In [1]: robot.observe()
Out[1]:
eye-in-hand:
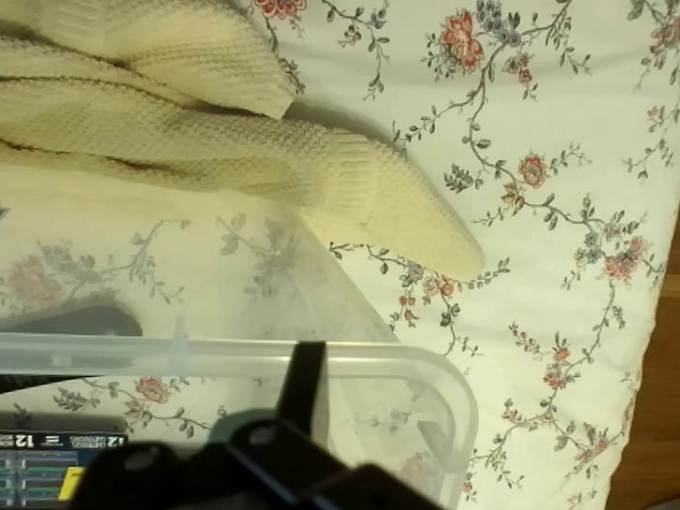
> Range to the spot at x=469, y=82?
approx. 19.1 in
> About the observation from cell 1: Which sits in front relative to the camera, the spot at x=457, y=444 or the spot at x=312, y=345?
the spot at x=312, y=345
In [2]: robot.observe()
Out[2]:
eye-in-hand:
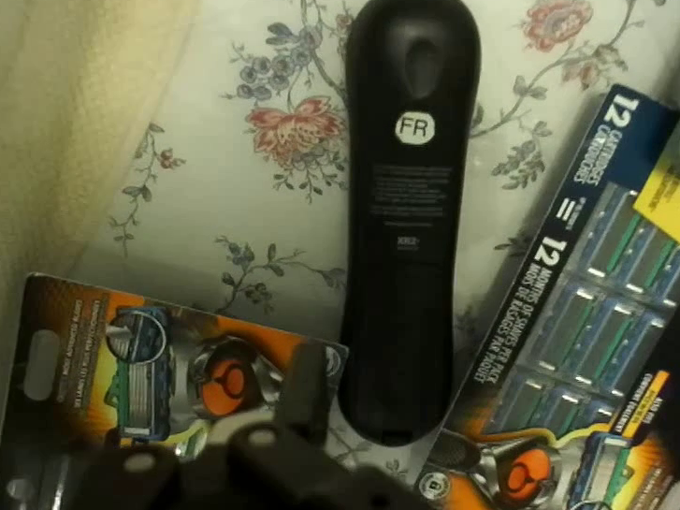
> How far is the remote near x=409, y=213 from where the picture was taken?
approx. 10.6 in
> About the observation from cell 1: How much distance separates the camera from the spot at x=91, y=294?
approx. 19.3 in
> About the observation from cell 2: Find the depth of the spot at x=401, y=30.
approx. 9.8 in
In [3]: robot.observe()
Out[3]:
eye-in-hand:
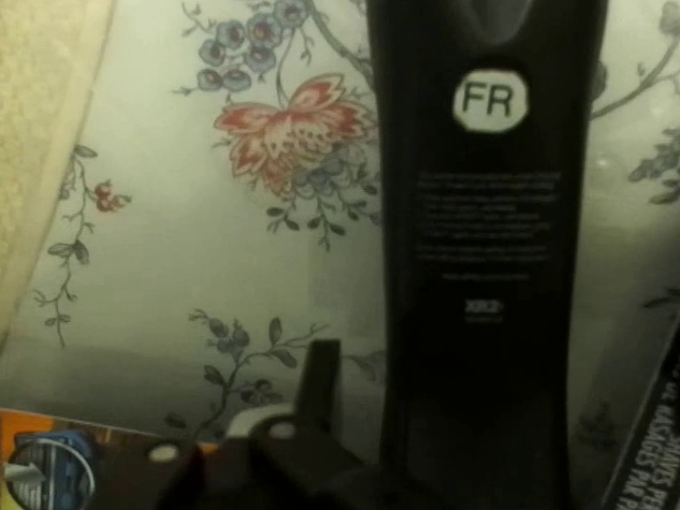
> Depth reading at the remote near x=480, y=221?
approx. 5.7 in
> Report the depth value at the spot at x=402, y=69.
approx. 5.6 in
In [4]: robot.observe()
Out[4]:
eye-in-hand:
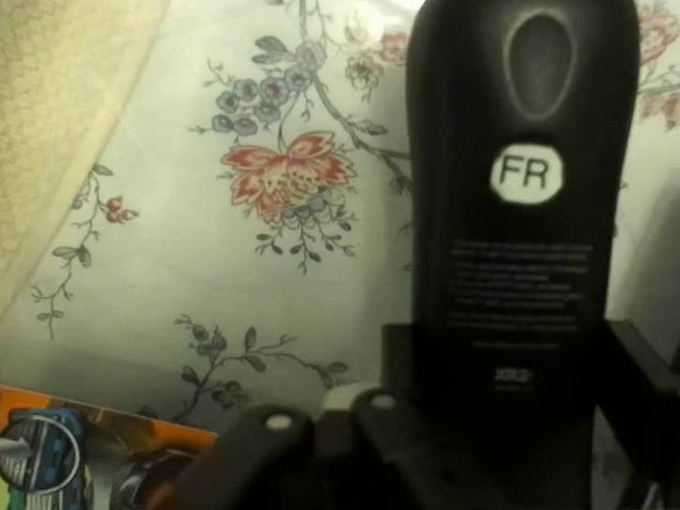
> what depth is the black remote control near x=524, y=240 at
approx. 5.6 in
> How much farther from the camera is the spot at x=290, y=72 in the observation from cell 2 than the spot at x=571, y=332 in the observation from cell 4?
5.4 in
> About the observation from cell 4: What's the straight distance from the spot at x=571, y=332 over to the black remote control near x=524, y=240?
approx. 0.9 in
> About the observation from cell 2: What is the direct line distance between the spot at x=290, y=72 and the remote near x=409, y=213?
approx. 3.0 in
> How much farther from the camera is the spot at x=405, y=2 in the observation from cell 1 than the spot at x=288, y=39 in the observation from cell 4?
9.7 in
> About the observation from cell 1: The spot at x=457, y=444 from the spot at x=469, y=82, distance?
approx. 11.9 in
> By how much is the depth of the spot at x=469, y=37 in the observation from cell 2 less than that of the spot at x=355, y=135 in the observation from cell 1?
7.4 in
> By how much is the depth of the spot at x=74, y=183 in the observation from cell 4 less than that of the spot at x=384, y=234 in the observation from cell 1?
10.9 in
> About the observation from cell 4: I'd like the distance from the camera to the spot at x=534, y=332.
approx. 5.7 in
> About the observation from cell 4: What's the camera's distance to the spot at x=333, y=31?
approx. 8.3 in
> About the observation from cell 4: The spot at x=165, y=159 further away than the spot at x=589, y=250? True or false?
true
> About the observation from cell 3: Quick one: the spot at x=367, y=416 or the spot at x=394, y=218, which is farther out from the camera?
the spot at x=367, y=416
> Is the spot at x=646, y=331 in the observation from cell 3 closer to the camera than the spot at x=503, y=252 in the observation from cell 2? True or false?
true
